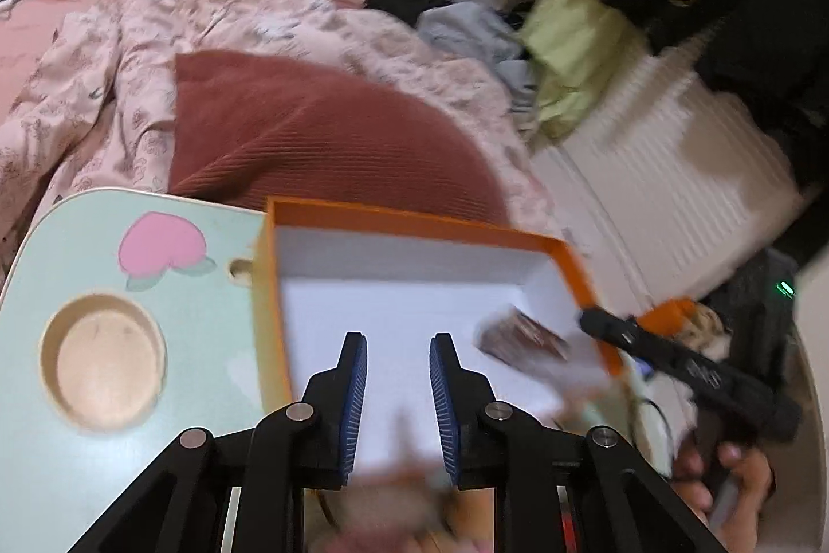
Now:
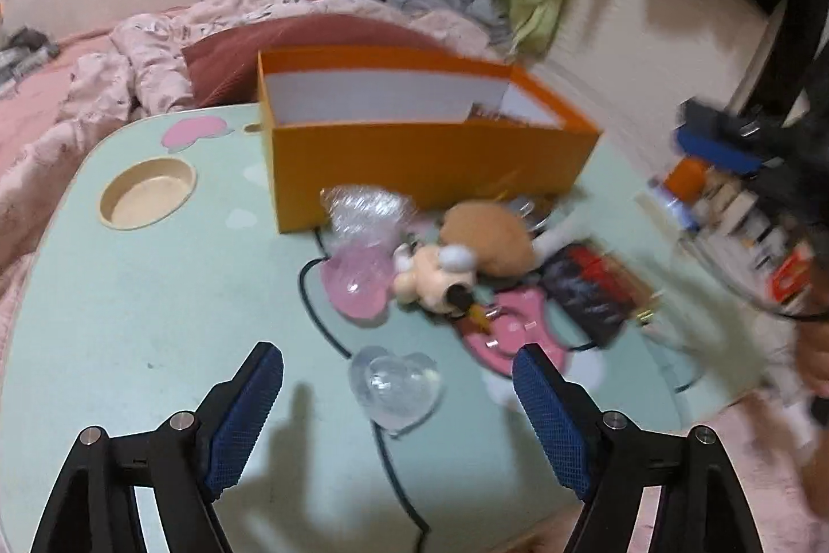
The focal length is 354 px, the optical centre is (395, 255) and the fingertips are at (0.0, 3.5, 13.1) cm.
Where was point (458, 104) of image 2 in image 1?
[484, 282]
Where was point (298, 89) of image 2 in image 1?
[309, 249]
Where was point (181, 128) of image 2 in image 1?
[147, 234]
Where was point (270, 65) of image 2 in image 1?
[282, 215]
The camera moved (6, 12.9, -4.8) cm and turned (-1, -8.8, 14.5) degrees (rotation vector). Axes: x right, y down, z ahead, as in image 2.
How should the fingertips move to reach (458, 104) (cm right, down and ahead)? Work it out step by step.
Match in image 1: (484, 282)
Lens distortion: too large to triangulate
Depth by eye ≈ 31.2 cm
Right of the camera ≈ 6.0 cm
Down from the camera ≈ -14.5 cm
Offset = (right, down, depth) - fingertips = (6.0, -14.5, 31.2) - (0.0, 3.5, 13.1) = (6.0, -18.0, 18.1) cm
Between the fingers? no
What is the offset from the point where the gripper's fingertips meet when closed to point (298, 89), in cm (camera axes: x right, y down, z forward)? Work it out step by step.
Match in image 1: (309, 249)
Lens distortion: too large to triangulate
Depth by eye ≈ 24.8 cm
Right of the camera ≈ -7.6 cm
Down from the camera ≈ -13.0 cm
Offset = (right, down, depth) - fingertips = (-7.6, -13.0, 24.8) - (0.0, 3.5, 13.1) = (-7.6, -16.5, 11.7) cm
Between the fingers? no
